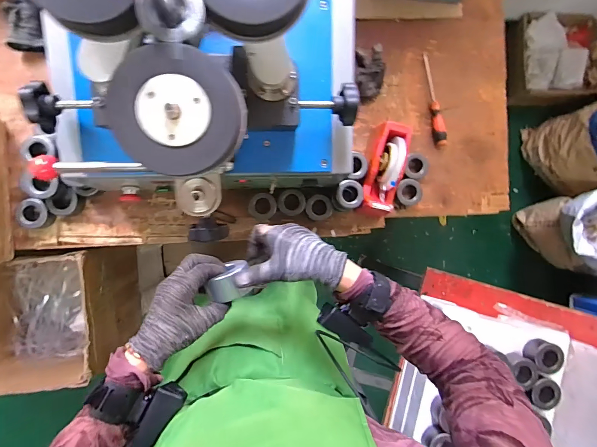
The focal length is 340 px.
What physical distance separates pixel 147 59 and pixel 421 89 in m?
0.668

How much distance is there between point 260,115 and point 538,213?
55.11 inches

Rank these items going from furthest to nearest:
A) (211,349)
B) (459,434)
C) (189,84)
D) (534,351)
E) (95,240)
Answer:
1. (95,240)
2. (534,351)
3. (211,349)
4. (189,84)
5. (459,434)

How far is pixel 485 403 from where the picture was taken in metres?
0.321

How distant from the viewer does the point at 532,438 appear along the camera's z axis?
28.3 centimetres

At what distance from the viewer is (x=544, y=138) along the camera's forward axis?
4.507ft

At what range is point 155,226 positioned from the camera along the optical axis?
752 mm

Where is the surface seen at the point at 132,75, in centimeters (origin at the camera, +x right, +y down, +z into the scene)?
(-17.0, -15.1, 34.7)

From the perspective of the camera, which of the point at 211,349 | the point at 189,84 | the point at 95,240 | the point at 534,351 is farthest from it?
the point at 95,240

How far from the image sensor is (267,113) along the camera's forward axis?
522mm

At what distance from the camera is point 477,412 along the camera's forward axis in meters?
0.313

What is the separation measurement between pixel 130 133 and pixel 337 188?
1.509ft

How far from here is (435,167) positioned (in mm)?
814

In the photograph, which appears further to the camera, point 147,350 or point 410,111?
point 410,111

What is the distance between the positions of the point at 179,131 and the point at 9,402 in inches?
72.69

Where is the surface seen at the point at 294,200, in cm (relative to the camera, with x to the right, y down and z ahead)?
(-0.9, -5.1, 75.5)

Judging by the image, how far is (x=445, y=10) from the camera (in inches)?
32.18

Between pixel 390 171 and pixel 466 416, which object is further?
pixel 390 171

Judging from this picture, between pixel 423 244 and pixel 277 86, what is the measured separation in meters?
1.150

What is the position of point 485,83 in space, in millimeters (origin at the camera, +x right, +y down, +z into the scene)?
(453, -339, 821)

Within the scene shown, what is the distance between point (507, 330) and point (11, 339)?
1.200 meters

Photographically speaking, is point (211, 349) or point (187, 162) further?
point (211, 349)

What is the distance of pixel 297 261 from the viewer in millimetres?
409
